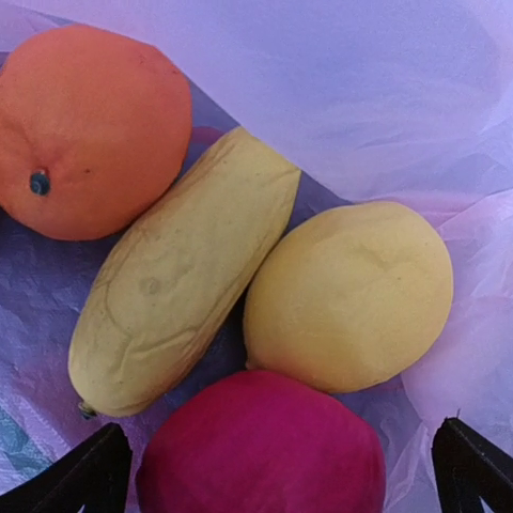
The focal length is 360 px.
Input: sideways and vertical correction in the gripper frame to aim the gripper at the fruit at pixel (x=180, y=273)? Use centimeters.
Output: It's 2.8 centimeters to the left and 4.3 centimeters up in the gripper's frame.
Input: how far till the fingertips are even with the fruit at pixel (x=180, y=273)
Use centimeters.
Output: Around 2.4 centimeters forward.
